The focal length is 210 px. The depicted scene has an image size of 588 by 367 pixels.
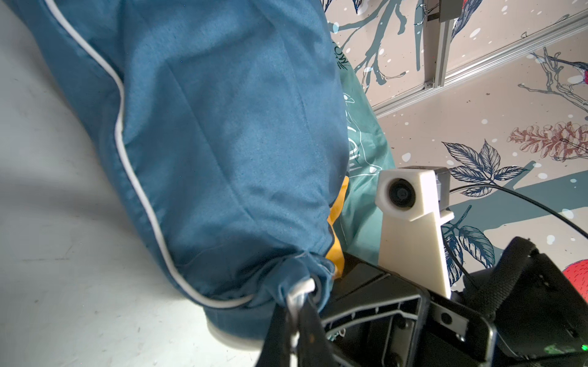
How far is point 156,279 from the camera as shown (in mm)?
151

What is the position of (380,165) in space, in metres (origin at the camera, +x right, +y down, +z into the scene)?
(0.167, -0.025, 0.390)

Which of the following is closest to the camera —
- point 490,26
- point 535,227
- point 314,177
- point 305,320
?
point 305,320

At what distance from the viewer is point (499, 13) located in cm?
59.1

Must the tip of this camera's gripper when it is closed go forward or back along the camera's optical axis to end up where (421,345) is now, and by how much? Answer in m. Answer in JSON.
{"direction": "forward", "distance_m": 0.019}

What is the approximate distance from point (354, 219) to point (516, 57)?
84.3 cm

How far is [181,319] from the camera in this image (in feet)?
0.523

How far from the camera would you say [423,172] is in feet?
0.404

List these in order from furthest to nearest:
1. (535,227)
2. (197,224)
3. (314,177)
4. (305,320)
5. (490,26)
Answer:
(490,26), (535,227), (314,177), (197,224), (305,320)

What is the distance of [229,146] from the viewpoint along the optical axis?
0.320ft

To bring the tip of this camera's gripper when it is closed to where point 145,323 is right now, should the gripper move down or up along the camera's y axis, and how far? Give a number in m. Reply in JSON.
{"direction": "down", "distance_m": 0.041}

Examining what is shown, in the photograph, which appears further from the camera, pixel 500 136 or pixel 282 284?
pixel 500 136

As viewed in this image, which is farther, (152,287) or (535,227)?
(535,227)

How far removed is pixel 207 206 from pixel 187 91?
54 millimetres

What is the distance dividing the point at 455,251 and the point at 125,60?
0.850 meters

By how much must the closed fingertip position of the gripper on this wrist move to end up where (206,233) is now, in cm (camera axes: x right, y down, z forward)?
(-4.1, -2.7, 0.3)

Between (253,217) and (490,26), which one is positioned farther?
(490,26)

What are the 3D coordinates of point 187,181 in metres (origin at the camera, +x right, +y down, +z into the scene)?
(-0.051, 0.000, 0.099)

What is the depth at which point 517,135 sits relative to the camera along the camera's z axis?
634mm

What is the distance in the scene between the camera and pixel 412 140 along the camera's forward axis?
0.794m

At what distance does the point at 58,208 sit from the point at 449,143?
92.7 centimetres

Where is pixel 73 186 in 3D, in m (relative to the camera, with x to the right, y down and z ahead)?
(-0.134, 0.004, 0.125)

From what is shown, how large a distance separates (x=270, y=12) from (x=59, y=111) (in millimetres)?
144

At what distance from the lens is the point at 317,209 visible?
124 mm

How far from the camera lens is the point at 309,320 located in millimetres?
73

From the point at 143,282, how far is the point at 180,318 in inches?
1.60

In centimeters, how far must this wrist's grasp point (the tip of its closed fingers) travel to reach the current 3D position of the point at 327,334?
2.4
